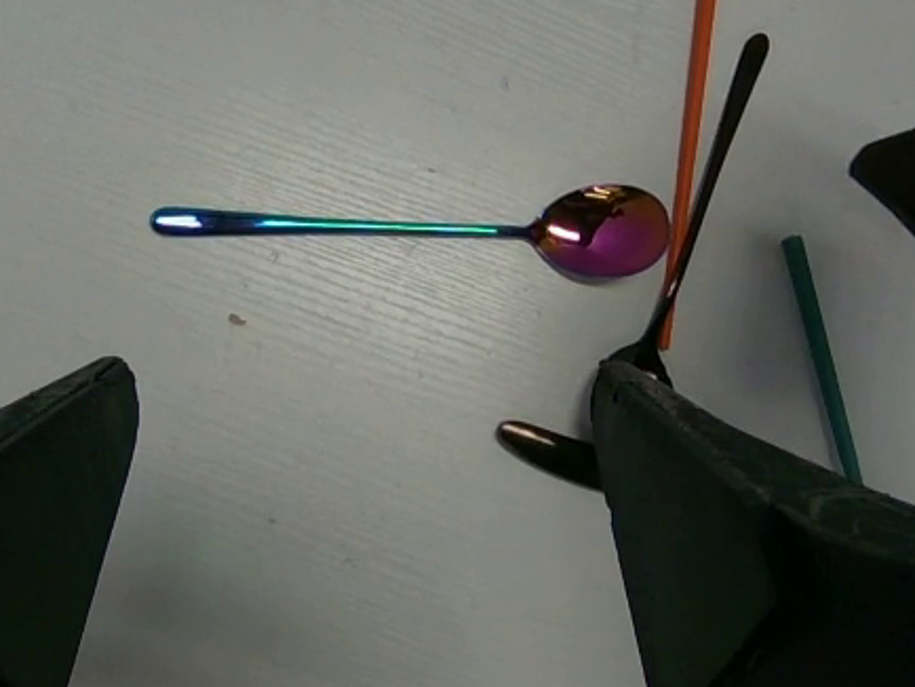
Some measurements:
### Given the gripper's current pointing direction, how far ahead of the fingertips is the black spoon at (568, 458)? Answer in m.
0.080 m

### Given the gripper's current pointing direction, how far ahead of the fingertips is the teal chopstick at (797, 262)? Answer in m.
0.162 m

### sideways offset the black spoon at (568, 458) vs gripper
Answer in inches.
3.1 in to the right

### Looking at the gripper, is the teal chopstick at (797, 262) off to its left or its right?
Right

